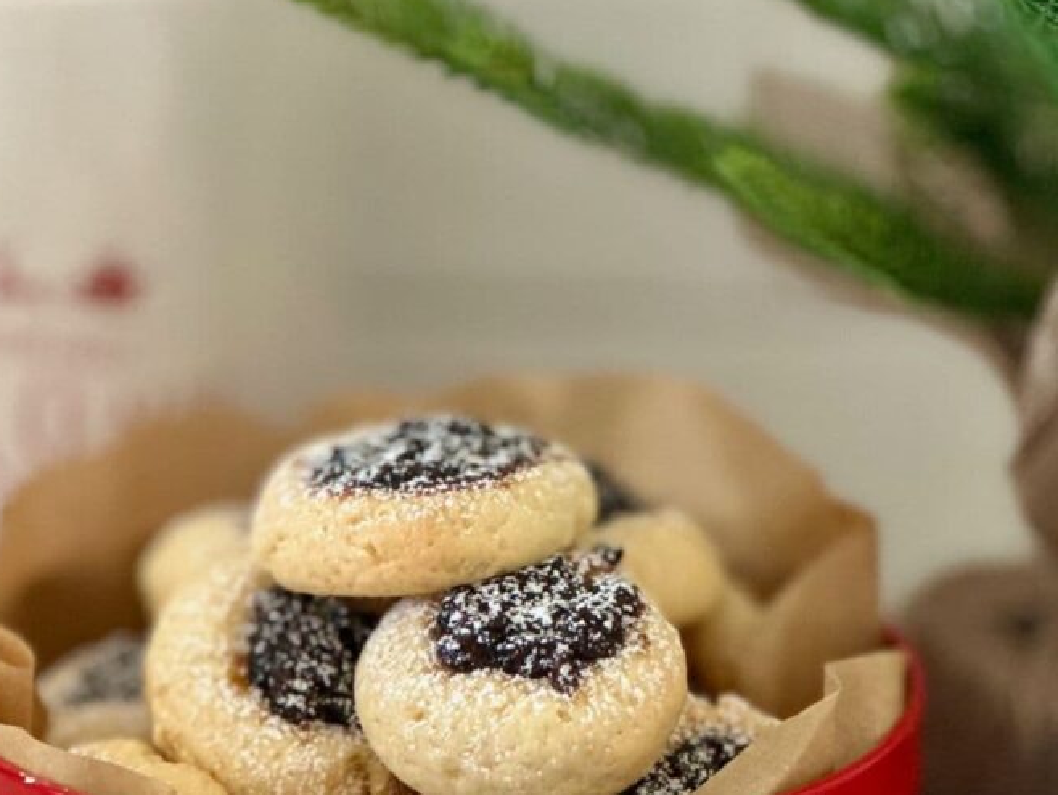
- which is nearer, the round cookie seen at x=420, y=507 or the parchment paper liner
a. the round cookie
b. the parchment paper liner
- a
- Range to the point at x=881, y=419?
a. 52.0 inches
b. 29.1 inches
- b
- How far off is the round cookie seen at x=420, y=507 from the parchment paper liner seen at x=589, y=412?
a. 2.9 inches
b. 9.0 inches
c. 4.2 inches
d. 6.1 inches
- c
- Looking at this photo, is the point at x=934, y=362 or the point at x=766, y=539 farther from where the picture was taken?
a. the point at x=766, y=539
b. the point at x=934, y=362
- b
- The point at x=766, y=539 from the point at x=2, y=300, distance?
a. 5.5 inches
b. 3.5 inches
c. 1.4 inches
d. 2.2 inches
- a
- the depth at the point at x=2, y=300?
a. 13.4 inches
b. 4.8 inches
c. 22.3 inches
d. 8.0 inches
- c
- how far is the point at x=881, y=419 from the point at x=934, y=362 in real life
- 0.7 inches
